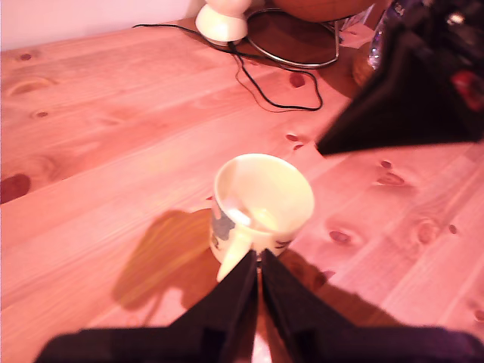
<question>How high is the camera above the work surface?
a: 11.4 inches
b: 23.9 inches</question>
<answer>a</answer>
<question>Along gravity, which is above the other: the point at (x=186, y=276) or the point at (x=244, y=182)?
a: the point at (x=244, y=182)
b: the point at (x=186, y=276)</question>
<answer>a</answer>
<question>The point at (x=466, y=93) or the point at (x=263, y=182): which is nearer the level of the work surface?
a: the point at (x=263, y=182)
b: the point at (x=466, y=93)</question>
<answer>a</answer>
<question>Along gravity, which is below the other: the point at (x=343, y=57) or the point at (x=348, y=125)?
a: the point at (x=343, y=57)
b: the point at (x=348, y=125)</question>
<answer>a</answer>
